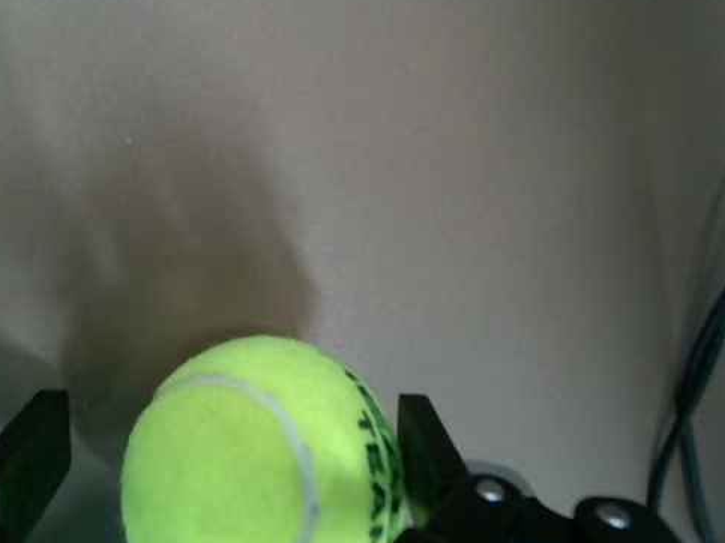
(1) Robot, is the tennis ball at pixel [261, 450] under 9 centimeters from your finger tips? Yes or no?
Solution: yes
